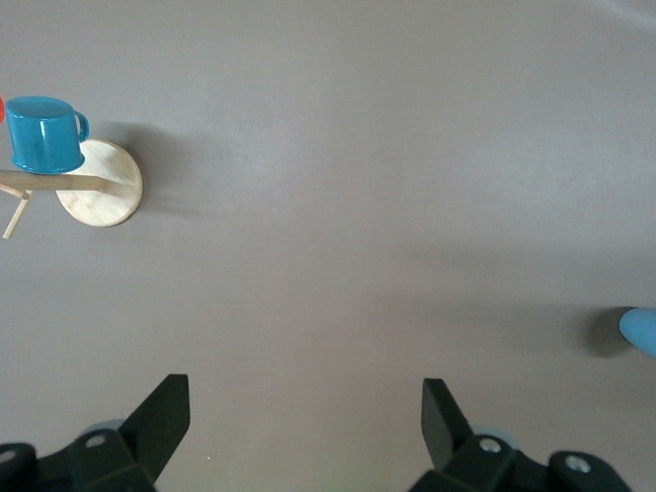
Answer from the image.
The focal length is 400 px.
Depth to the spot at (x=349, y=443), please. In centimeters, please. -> 66 centimeters
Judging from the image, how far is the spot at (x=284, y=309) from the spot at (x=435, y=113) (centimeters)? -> 38 centimeters
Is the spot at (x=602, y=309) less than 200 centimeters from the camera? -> yes
